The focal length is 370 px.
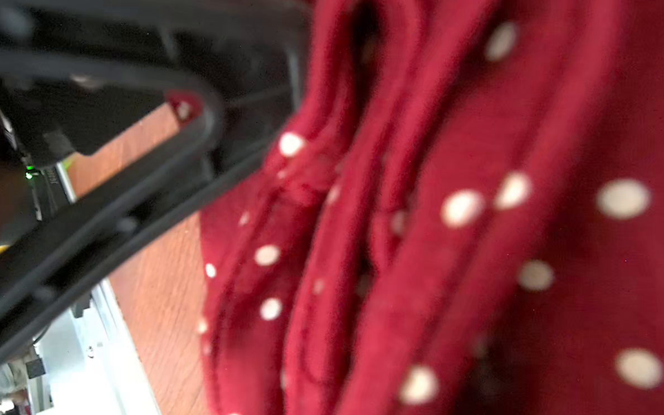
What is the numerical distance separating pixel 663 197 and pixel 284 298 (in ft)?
0.202

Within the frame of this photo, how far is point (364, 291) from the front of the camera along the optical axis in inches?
2.68

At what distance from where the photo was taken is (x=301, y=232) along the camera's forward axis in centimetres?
7.6

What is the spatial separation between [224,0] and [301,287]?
0.048 meters

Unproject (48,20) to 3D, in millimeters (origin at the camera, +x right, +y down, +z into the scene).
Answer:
(-42, -25, 55)

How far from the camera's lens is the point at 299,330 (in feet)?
0.229

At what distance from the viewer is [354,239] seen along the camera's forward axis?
0.067 m

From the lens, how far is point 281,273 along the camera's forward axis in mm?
76

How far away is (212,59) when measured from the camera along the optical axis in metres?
0.067

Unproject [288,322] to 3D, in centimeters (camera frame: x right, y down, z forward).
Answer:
(-0.9, 2.2, 7.4)

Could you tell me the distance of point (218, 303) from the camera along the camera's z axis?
0.241 feet

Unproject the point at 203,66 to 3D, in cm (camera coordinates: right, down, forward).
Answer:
(-2.2, -2.3, 6.6)

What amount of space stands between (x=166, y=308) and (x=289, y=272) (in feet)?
0.359

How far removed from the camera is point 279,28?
6.6 centimetres

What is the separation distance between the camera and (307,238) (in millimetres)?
77
